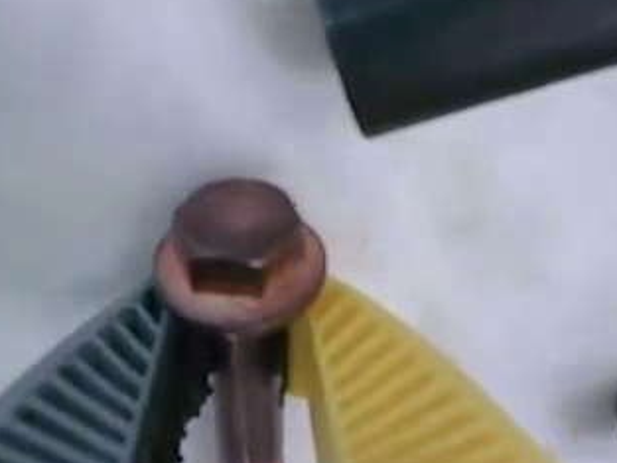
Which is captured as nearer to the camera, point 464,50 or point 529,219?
point 464,50

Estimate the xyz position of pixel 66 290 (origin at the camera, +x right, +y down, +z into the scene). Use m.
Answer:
(-0.034, 0.008, 0.127)

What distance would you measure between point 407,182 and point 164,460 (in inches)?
1.80

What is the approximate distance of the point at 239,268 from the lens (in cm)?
10.7

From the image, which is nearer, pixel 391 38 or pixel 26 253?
pixel 391 38

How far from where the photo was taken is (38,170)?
0.11 metres

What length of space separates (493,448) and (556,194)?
38mm

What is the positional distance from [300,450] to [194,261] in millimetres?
51

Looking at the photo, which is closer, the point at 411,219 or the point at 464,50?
the point at 464,50

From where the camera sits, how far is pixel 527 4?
0.08 metres

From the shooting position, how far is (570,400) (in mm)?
146

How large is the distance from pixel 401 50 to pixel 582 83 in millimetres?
33

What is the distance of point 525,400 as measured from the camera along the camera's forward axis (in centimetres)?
14.5

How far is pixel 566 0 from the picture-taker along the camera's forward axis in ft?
0.28

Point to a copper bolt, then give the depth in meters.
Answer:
[239,255], 0.106 meters

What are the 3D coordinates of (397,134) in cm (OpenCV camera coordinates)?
(1.1, -1.2, 11.2)

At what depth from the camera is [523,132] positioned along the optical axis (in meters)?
0.11

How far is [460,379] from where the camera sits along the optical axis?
105mm
